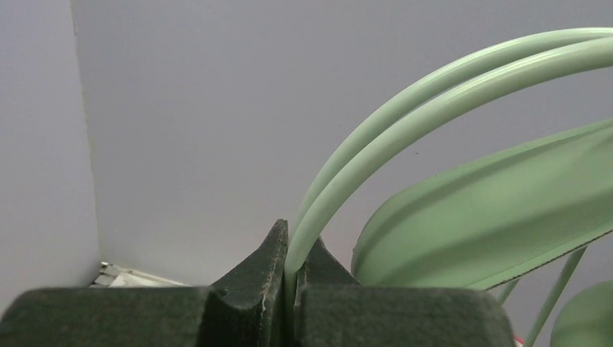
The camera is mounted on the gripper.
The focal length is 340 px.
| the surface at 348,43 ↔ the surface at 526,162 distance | 44.4 centimetres. |
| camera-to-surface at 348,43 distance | 49.8 centimetres. |
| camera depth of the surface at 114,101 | 60.1 centimetres. |
